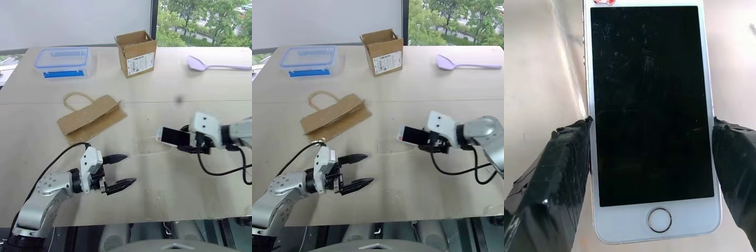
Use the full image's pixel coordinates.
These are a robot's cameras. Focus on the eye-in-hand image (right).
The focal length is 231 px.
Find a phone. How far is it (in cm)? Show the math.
Pixel: (648, 106)
Edge pixels: (588, 110), (712, 102)
Apparent span = sqrt((712 - 588)^2 + (110 - 102)^2) = 124 px
Actual span ≈ 5.4 cm
Distance = focal length * actual span / apparent span = 231 * 5.4 / 124 = 10.1 cm
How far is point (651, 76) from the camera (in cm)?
10.0
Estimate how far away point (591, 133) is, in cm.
9.7
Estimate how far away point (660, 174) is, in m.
0.09
